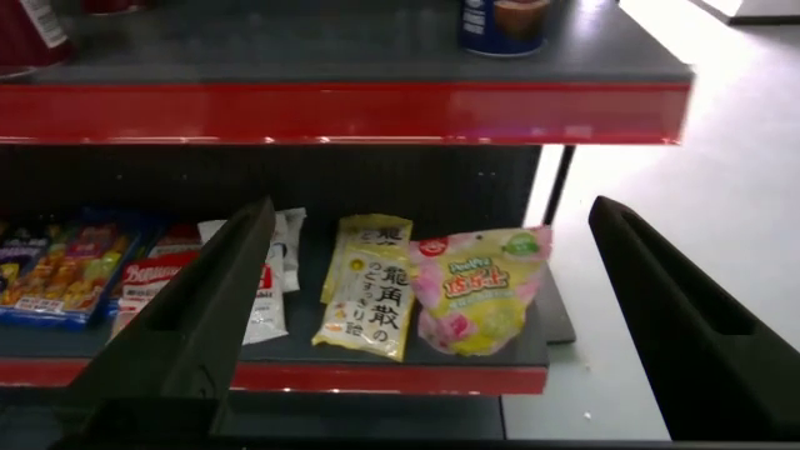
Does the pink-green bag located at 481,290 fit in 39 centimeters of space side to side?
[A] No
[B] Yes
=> B
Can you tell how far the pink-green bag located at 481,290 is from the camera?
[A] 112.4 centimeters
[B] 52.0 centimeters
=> B
